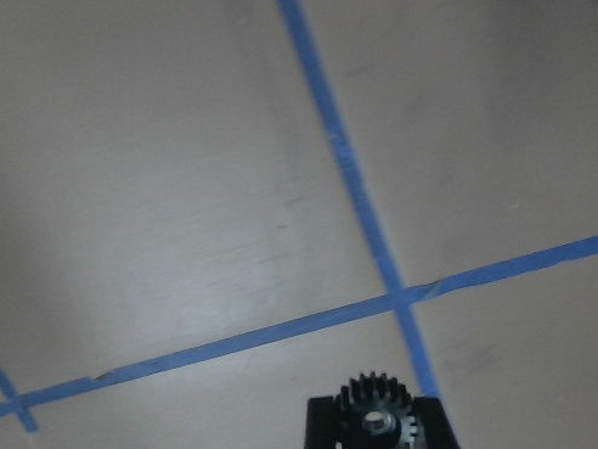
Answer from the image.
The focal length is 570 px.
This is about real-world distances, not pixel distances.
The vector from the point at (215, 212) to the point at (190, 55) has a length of 7.9 cm.
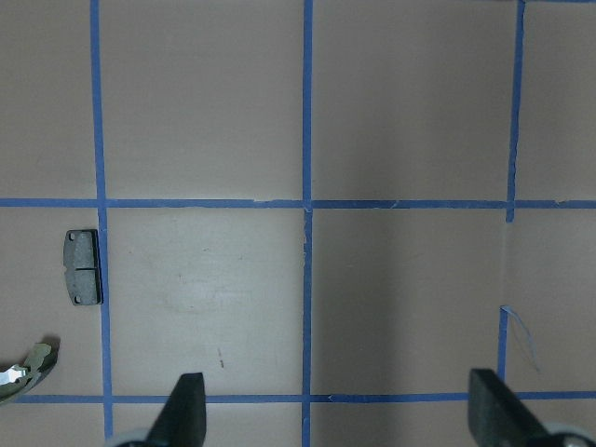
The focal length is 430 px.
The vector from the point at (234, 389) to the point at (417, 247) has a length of 28.3 cm.
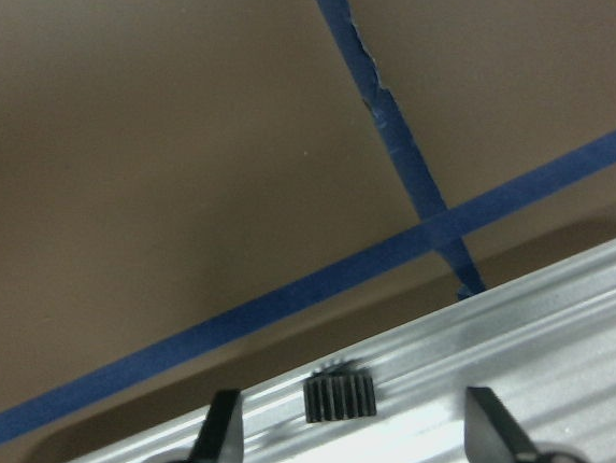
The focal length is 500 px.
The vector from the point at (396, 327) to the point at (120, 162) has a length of 11.2 cm.
